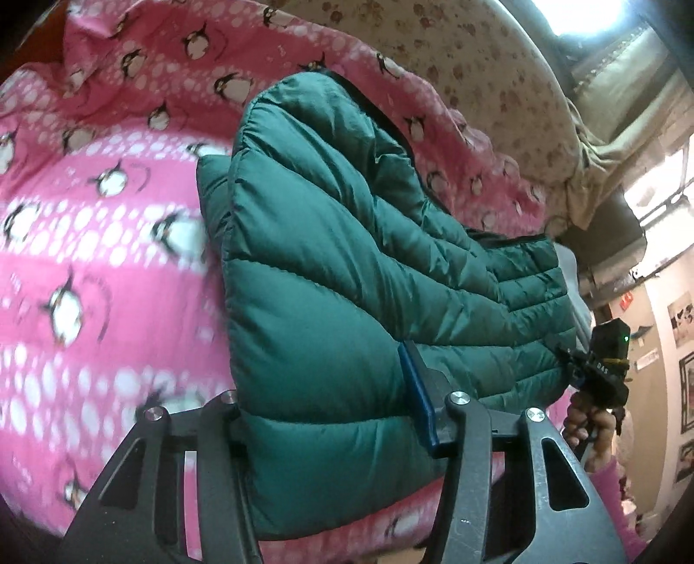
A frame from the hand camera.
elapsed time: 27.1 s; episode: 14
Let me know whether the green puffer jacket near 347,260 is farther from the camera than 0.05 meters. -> Yes.
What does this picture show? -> It shows a puffy green quilted garment held up by grippers above pink fabric with a penguin pattern, in a cluttered room.
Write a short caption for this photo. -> A green quilted garment is held up over pink penguin-print fabric.
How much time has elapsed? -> The elapsed time is 27.1 s.
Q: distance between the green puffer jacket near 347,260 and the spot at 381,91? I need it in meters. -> Roughly 0.365 meters.
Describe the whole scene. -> A dark green quilted garment is held up in front of gripper jaws, over pink fabric printed with penguins and white spots. On the right, a hand holds another black gripper device at the far end of the garment. Behind are a floral-patterned surface, a bright light at the top and a wall with pictures on it.
